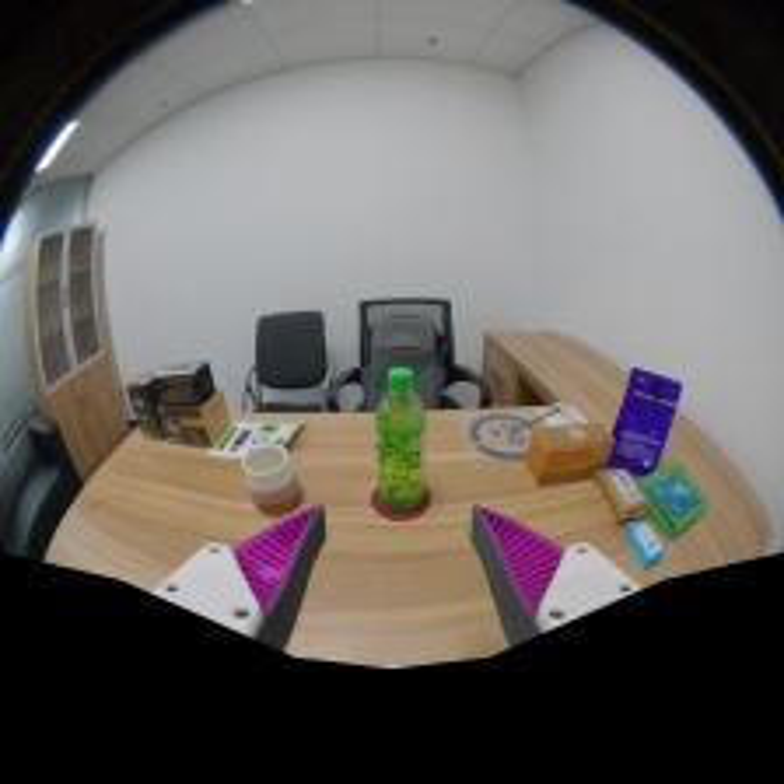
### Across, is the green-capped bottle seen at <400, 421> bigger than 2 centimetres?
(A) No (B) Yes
B

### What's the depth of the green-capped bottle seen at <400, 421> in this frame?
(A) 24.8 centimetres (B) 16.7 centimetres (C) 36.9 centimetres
C

